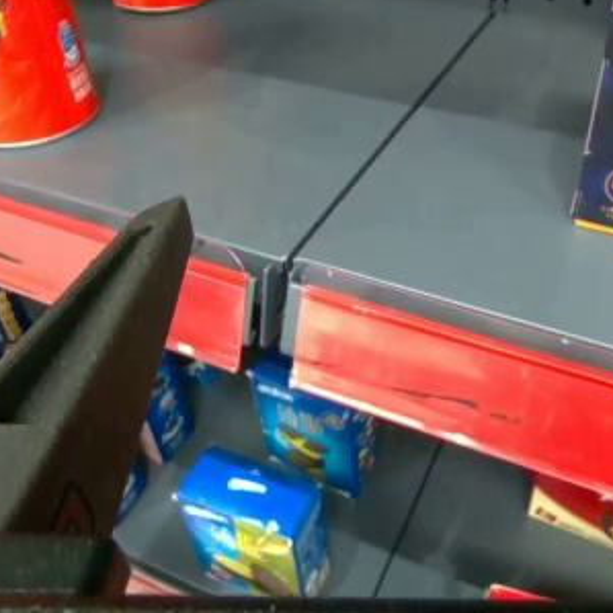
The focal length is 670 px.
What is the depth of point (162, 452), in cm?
62.1
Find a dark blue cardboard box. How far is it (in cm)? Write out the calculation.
Location: (251, 507)
Opposite edges: (178, 500), (327, 552)
Size in the image = sqrt((327 - 178)^2 + (552 - 500)^2) = 158 px
True size: about 13.1 cm
Depth = focal length * true size / size in the image = 670 * 13.1 / 158 = 55.6 cm
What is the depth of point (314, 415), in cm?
58.9
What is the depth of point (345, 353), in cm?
25.4
